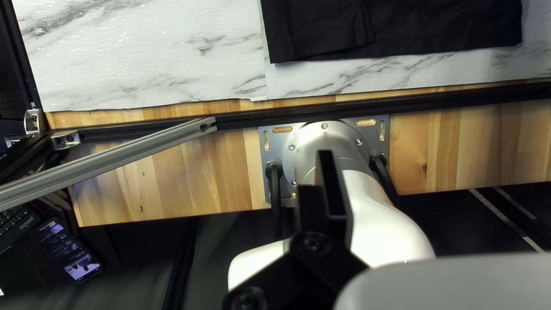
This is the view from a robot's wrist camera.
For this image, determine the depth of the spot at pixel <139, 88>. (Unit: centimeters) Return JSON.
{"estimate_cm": 58.1}
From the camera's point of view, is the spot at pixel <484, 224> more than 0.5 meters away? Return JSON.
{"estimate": true}
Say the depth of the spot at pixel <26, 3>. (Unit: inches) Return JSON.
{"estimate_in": 21.1}
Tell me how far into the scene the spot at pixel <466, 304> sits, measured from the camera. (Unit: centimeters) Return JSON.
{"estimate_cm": 7.1}
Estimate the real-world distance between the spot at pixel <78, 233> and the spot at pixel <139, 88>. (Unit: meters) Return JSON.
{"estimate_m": 0.445}
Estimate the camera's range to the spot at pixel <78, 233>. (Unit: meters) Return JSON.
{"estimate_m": 0.876}
